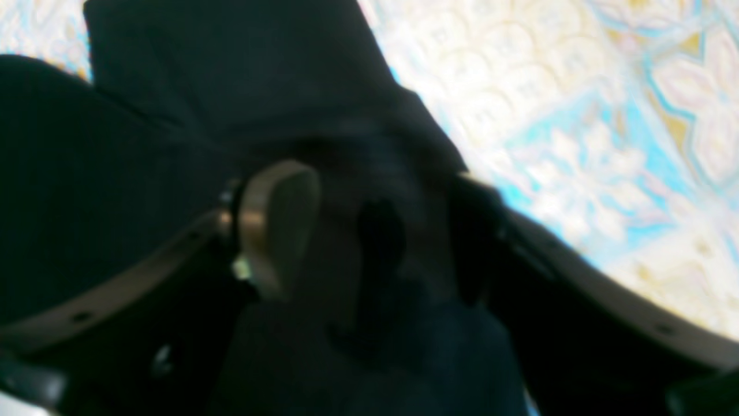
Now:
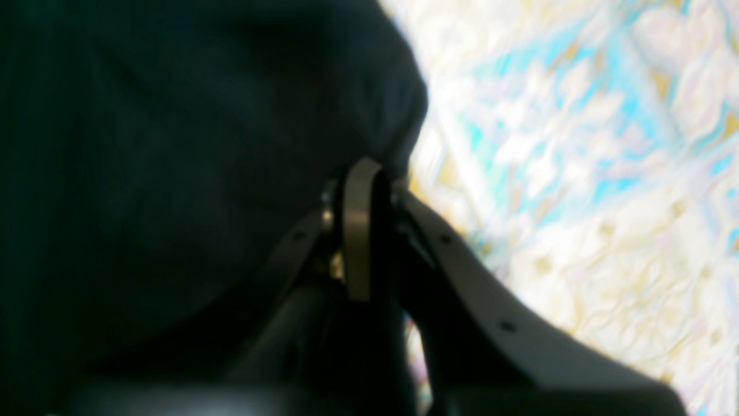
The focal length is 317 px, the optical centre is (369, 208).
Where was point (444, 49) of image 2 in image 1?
[479, 126]
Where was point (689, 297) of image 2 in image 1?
[719, 321]
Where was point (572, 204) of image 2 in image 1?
[602, 246]
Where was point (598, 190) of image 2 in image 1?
[626, 232]
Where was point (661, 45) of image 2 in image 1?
[678, 98]
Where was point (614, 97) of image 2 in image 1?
[635, 150]
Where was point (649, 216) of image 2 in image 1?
[676, 252]
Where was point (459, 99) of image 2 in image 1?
[496, 166]
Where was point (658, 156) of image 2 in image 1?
[681, 198]
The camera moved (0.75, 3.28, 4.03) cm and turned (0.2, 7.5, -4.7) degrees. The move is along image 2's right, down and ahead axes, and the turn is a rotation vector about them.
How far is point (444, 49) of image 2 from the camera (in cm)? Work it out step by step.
Match in image 1: (479, 126)
Lens distortion: small
With the camera's turn undone = (479, 126) rotated by (-0.2, -7.5, 4.7) degrees = (440, 137)
Disparity in y = 137 - 49 = 88 px
Pixels from centre = 137 - 208 = -71 px
Depth = (focal length × move down - pixels from centre × move ahead) / disparity = (317 × 3.28 - (-71) × 4.03) / 88 = (1039.76 - (-286.13)) / 88 = 1325.89 / 88 = 15.1 cm
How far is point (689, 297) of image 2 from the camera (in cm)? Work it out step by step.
Match in image 1: (719, 321)
Lens distortion: too large to triangulate
Depth ≈ 14.5 cm
